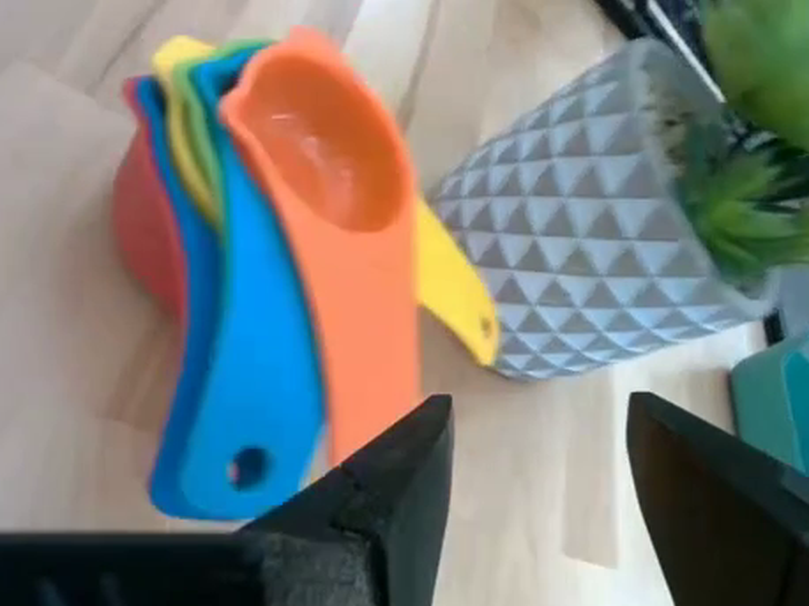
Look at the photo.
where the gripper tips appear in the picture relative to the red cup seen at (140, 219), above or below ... below
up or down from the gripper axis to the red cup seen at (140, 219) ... up
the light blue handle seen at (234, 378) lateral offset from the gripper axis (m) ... left 0.065
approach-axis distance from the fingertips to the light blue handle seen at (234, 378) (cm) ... 1.7
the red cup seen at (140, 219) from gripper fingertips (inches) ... 5.1
